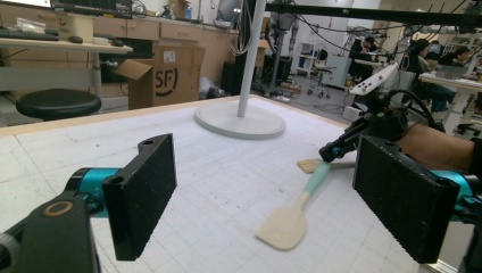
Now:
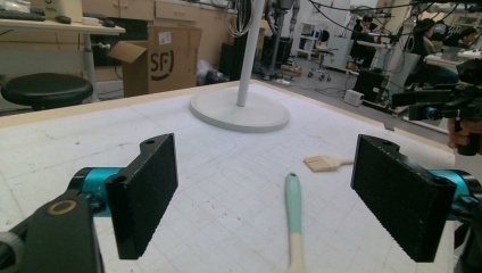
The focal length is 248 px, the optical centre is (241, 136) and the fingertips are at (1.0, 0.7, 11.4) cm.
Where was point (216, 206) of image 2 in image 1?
[219, 197]
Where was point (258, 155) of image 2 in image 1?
[256, 158]
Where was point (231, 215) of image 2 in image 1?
[231, 204]
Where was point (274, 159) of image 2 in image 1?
[270, 162]
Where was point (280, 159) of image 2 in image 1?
[275, 162]
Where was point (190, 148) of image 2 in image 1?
[195, 151]
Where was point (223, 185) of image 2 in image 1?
[225, 181]
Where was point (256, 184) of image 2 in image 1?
[253, 181]
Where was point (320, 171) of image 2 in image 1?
[311, 172]
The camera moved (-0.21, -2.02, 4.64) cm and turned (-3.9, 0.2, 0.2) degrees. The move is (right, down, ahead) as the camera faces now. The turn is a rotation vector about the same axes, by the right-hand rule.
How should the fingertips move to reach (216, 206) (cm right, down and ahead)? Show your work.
Match in image 1: (219, 197)
Lens distortion: small
Corrected for the turn = (219, 197) rotated by (3.9, -0.2, -0.2) degrees = (219, 179)
Parallax in y = 179 - 206 = -27 px
Pixels from centre = 179 - 136 = 43 px
Depth = (focal length * move down - pixels from centre * move ahead) / parallax = (248 * (-2.02) - 43 * 4.64) / (-27) = (-500.96 - 199.52) / (-27) = -700.48 / (-27) = 25.9 cm
Right of the camera = (x - centre x) * depth / focal length = (216 - 241) * 25.9 / 248 = -2.6 cm
Down from the camera = (y - centre y) * depth / focal length = (206 - 136) * 25.9 / 248 = 7.3 cm
From the fingertips = (right, down, depth) - fingertips = (-2.6, 7.3, 25.9) - (1.0, 0.7, 11.4) = (-3.6, 6.6, 14.5) cm
Between the fingers? no
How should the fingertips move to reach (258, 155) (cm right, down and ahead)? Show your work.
Match in image 1: (256, 158)
Lens distortion: small
Corrected for the turn = (256, 158) rotated by (3.9, -0.2, -0.2) degrees = (255, 141)
Parallax in y = 141 - 155 = -14 px
Pixels from centre = 141 - 136 = 5 px
Depth = (focal length * move down - pixels from centre * move ahead) / parallax = (248 * (-2.02) - 5 * 4.64) / (-14) = (-500.96 - 23.2) / (-14) = -524.16 / (-14) = 37.4 cm
Right of the camera = (x - centre x) * depth / focal length = (258 - 241) * 37.4 / 248 = 2.6 cm
Down from the camera = (y - centre y) * depth / focal length = (155 - 136) * 37.4 / 248 = 2.9 cm
From the fingertips = (right, down, depth) - fingertips = (2.6, 2.9, 37.4) - (1.0, 0.7, 11.4) = (1.6, 2.2, 26.0) cm
Between the fingers? no
